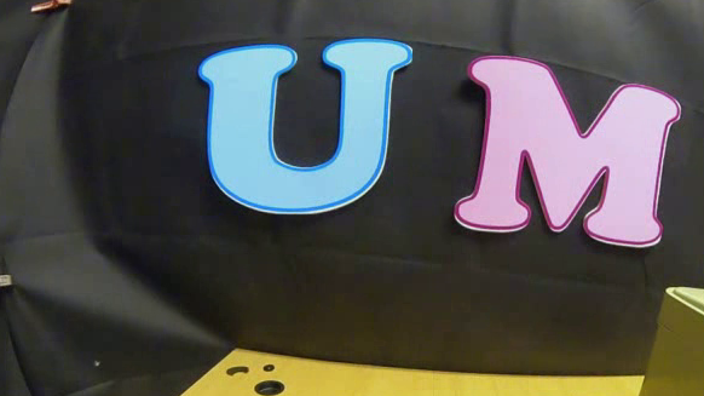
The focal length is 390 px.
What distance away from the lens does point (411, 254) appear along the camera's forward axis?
0.60 m

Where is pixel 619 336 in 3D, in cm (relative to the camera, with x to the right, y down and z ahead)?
(48.8, 25.9, 53.8)

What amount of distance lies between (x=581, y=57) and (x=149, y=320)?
3.075 feet

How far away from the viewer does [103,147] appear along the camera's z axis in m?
0.65

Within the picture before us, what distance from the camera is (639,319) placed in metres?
0.52

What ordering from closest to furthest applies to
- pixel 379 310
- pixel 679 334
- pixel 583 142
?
pixel 679 334 < pixel 583 142 < pixel 379 310

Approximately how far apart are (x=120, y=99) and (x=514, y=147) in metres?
0.70

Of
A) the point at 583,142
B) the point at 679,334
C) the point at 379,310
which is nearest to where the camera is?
the point at 679,334

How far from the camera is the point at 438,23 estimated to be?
1.808 ft

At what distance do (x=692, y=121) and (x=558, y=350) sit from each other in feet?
1.76

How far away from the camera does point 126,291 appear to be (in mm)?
671

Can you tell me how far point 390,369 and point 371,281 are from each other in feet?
0.70

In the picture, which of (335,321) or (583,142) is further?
(335,321)

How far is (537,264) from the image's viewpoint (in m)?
0.56

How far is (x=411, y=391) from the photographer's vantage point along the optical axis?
573 mm

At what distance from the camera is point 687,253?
481mm

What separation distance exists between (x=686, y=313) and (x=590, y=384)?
0.41 meters

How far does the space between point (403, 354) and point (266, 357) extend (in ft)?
0.92

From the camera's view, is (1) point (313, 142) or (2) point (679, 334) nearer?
(2) point (679, 334)

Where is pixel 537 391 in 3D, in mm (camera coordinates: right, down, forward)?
(332, 382, 551)

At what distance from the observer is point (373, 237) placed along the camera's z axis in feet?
1.98

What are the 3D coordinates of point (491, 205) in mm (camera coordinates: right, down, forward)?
(209, 6, 560)

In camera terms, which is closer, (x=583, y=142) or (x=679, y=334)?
(x=679, y=334)
